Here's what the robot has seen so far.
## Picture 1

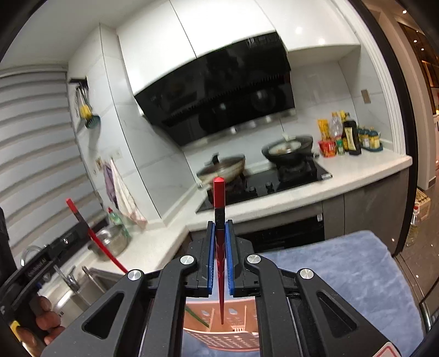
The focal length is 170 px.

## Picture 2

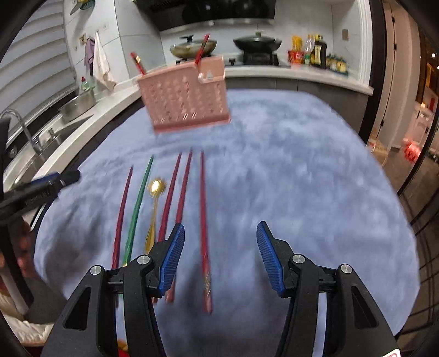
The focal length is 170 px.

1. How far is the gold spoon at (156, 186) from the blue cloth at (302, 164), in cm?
21.6
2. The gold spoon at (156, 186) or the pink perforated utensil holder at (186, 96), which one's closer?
gold spoon
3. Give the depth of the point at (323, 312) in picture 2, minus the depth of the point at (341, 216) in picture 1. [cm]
-56.9
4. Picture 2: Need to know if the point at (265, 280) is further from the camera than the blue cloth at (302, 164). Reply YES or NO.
NO
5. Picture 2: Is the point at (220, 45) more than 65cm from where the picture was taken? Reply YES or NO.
YES
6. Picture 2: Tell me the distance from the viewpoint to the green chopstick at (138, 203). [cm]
22.0
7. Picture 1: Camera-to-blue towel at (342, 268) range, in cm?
31.3
